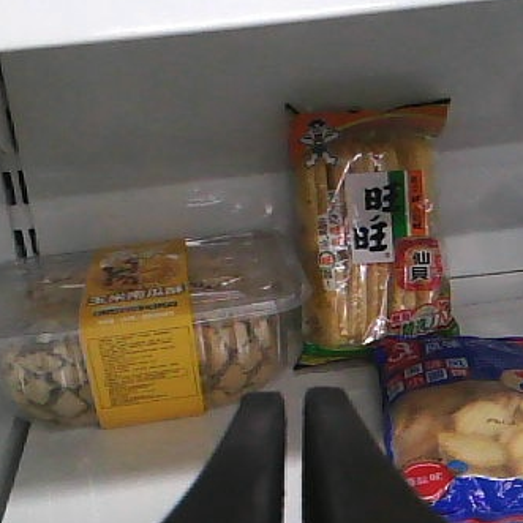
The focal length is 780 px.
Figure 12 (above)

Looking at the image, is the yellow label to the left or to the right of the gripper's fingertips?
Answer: Left.
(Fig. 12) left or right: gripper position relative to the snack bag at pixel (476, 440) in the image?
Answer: Left.
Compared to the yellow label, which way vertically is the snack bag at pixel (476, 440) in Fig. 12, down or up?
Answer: Down.
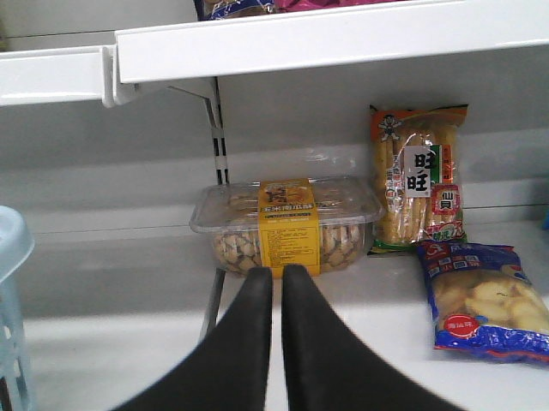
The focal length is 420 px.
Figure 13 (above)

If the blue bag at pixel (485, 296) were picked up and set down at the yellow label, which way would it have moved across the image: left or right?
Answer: Left.
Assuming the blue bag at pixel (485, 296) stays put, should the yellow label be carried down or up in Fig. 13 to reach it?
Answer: Down.
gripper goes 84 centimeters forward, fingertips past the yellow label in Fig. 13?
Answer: Yes.
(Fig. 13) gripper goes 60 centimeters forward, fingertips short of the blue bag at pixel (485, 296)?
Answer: No.
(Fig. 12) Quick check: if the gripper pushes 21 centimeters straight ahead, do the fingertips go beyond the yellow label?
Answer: No.
